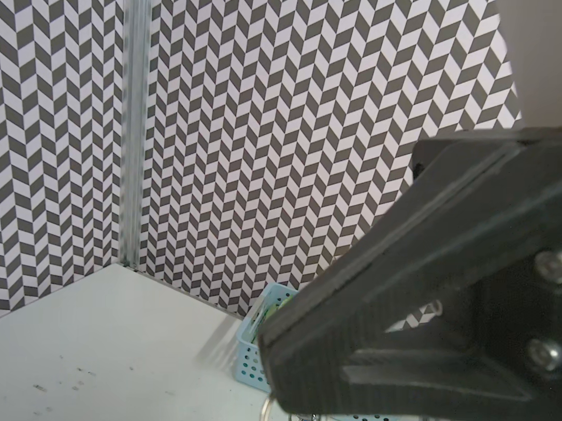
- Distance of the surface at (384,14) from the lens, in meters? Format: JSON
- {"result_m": 0.553}
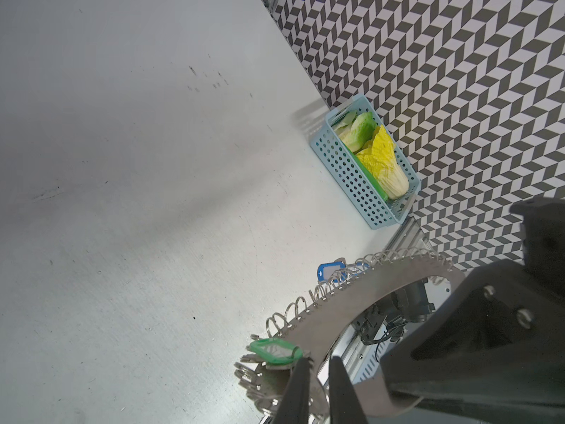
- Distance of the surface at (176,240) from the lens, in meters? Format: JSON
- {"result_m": 0.388}
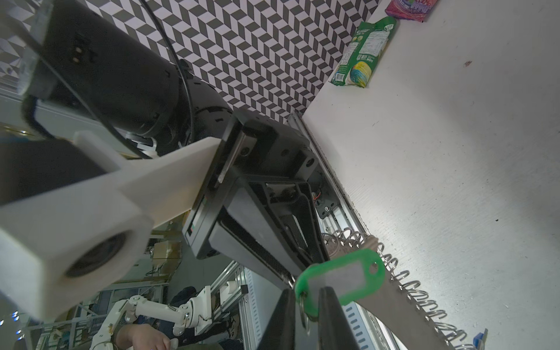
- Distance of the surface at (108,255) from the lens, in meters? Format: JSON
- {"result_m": 0.070}
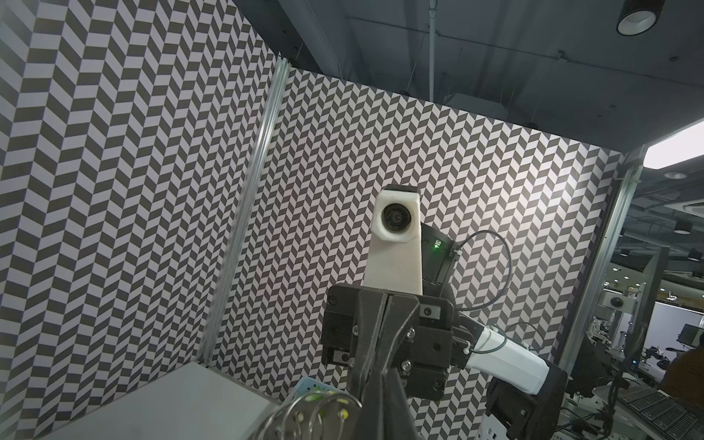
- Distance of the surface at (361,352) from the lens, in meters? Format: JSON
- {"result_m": 0.137}
